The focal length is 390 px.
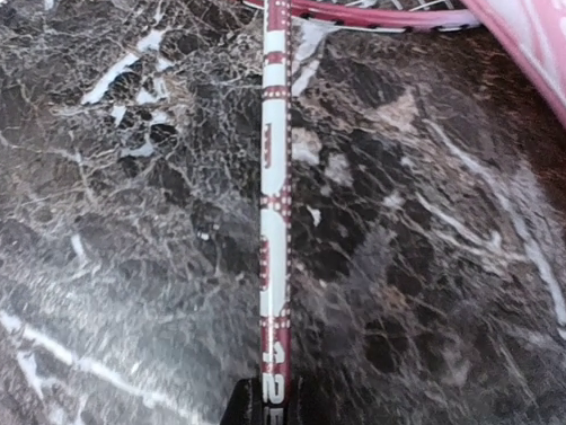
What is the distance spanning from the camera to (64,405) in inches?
4.60

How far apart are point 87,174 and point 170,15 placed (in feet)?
0.214

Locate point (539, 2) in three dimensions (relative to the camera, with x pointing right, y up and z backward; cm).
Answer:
(9.3, 7.4, -10.4)

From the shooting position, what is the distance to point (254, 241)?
0.392 feet

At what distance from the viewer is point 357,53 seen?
0.122 m

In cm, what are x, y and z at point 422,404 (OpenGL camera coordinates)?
(4.7, -6.5, -11.5)

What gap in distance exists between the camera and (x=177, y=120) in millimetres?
122

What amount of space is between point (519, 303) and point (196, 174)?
0.119 metres

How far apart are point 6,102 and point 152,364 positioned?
0.118m

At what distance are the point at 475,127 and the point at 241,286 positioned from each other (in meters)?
0.095

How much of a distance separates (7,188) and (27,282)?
0.037 m

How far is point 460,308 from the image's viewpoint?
4.58 inches

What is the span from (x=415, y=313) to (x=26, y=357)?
142 mm

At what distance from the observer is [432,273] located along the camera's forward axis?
0.117 metres

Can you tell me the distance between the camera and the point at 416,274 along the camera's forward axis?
0.118 m

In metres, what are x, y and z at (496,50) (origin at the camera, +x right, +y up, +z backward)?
(0.081, 0.060, -0.122)

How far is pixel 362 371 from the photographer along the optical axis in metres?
0.116

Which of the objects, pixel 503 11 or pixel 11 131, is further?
pixel 11 131

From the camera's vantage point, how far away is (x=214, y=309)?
0.118m
